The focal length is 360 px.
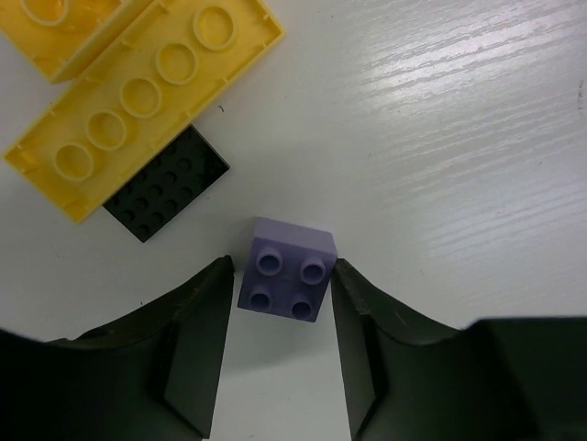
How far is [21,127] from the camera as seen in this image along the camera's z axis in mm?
129

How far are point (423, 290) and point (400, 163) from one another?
0.059 m

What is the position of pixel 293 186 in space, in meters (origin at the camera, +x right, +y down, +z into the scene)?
(-0.001, -0.014, 0.140)

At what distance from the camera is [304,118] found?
0.430 feet

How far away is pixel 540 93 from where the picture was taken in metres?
0.130

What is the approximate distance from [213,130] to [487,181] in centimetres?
10.8

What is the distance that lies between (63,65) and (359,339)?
110 millimetres

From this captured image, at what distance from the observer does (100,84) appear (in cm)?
11.2

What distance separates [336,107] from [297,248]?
0.172 ft

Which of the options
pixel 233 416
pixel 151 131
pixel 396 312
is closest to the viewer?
pixel 396 312

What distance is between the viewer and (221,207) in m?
0.142

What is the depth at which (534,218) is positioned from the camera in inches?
5.80

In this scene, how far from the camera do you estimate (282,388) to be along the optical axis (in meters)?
0.176

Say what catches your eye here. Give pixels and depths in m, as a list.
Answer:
- pale purple lego (287, 269): 0.132 m
- black plate (165, 193): 0.137 m

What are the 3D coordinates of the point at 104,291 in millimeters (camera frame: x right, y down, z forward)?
(-84, 31, 155)

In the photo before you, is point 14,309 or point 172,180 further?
point 14,309

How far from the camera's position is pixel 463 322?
16.5 cm

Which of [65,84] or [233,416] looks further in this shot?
[233,416]
